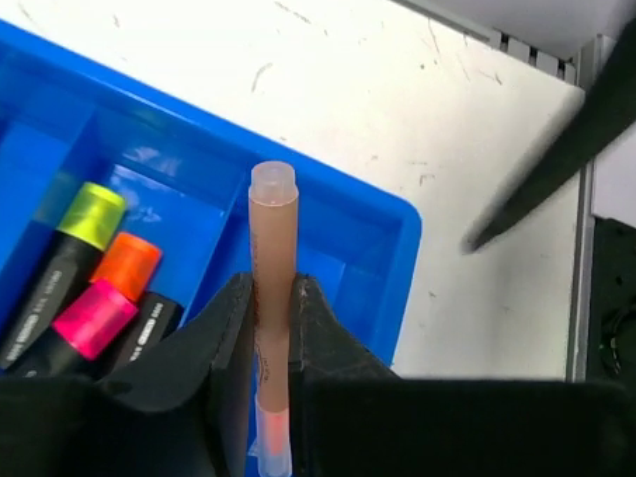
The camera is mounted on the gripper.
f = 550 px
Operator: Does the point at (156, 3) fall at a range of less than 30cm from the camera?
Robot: no
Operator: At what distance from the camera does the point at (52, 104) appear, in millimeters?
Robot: 280mm
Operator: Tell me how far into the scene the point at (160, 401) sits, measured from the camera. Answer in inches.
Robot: 2.6in
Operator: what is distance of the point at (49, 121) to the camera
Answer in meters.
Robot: 0.296m
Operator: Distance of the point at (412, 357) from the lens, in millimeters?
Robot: 345mm
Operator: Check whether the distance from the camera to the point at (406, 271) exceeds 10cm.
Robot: yes
